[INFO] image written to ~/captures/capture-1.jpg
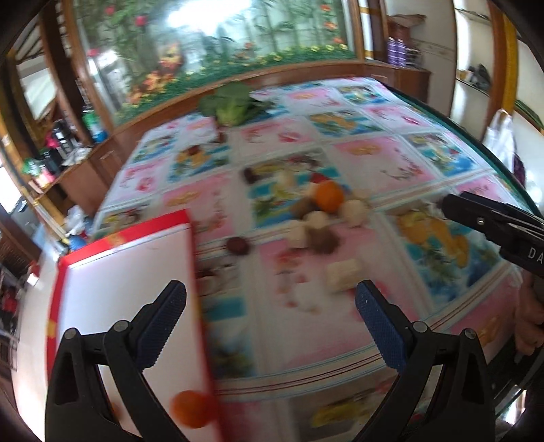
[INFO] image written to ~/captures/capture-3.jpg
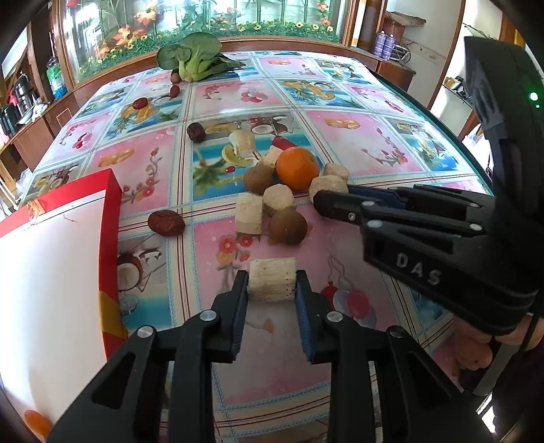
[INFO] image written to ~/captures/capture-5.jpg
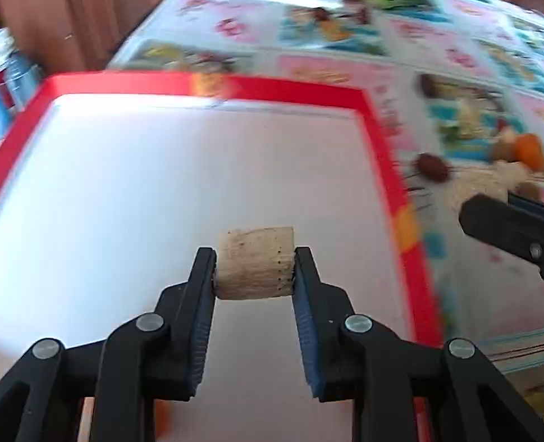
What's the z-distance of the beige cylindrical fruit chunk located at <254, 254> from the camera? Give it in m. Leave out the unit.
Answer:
0.109
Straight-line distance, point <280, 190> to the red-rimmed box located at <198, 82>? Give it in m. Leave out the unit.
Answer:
0.105
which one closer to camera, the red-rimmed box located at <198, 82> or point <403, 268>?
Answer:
point <403, 268>
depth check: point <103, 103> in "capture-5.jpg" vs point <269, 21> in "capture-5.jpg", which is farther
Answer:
point <269, 21> in "capture-5.jpg"
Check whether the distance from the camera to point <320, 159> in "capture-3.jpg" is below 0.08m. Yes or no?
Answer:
No
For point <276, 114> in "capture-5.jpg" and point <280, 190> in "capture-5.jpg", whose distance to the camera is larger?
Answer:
point <276, 114> in "capture-5.jpg"
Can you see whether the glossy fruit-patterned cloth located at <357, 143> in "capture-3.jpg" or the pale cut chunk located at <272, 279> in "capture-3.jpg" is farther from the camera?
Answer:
glossy fruit-patterned cloth
